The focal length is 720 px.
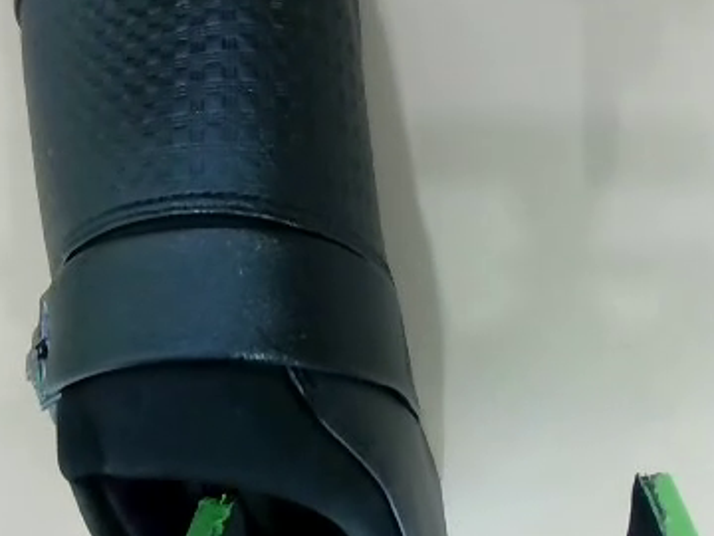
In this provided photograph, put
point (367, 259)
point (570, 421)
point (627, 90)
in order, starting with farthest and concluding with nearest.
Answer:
point (570, 421) > point (627, 90) > point (367, 259)

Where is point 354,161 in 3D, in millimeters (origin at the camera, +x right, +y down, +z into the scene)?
(-1, -21, 140)

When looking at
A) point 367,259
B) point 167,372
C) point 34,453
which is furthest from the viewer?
point 34,453

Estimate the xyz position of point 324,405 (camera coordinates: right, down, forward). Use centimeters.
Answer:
(-0.5, 2.2, 11.5)

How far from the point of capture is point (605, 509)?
204 millimetres

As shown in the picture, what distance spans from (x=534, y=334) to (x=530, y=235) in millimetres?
28

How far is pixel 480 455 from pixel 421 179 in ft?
0.27

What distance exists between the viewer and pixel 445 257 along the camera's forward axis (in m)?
0.18

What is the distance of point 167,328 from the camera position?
11.5 cm

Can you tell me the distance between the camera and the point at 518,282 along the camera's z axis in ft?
0.60

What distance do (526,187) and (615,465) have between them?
8.8 centimetres

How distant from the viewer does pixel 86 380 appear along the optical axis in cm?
11.8

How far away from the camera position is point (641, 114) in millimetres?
163

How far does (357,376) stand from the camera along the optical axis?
121 mm

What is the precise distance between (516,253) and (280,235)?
0.258ft

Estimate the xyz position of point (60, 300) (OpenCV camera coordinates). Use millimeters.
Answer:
(-55, 6, 126)

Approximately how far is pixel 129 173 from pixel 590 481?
15.7 centimetres

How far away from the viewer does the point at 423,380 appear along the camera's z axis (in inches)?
7.83

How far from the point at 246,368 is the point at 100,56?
66 millimetres

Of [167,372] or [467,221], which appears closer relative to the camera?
[167,372]

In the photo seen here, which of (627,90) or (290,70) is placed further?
(627,90)

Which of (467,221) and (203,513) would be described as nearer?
(203,513)

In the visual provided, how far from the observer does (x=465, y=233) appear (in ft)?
0.59
